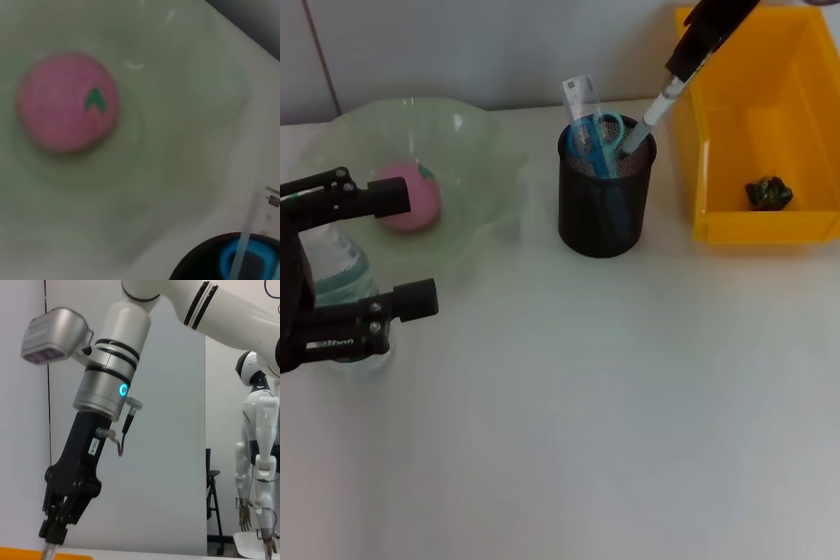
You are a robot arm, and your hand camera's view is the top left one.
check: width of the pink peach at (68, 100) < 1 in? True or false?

False

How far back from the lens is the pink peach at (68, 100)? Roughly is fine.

Looks like 16 in.

